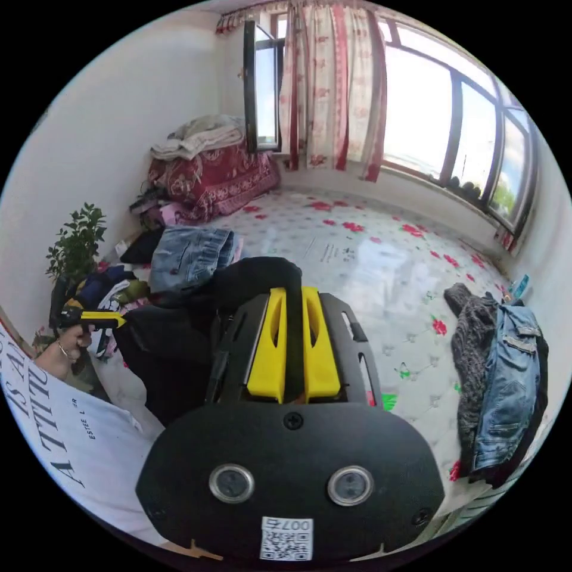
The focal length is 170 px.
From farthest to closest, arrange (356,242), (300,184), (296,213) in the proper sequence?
1. (300,184)
2. (296,213)
3. (356,242)

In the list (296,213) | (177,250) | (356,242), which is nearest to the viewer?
(177,250)

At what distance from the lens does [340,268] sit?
70.9 cm

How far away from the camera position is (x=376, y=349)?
0.452 meters

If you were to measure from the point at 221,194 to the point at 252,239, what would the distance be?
51.4cm

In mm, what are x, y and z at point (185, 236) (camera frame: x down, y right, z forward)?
(-199, -372, 525)

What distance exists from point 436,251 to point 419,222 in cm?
49.8

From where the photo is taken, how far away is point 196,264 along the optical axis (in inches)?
19.21

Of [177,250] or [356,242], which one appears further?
[356,242]

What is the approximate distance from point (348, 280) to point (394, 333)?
0.272 m

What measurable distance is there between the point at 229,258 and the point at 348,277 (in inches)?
18.53

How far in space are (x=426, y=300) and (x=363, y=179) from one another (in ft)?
4.042

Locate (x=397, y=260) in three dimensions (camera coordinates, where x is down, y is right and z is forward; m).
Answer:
(-0.167, 0.581, 0.770)

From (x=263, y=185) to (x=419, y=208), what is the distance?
1.497 m

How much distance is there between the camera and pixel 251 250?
793 mm

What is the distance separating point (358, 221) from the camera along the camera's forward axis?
1.059 meters

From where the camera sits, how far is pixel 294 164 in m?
1.299

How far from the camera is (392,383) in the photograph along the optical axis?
379mm

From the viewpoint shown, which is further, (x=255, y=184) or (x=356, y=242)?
(x=255, y=184)

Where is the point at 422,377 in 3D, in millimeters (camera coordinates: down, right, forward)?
(263, 415, 377)

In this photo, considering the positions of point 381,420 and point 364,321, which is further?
point 364,321

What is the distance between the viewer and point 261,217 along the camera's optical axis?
3.459 ft

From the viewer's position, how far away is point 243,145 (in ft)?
3.366
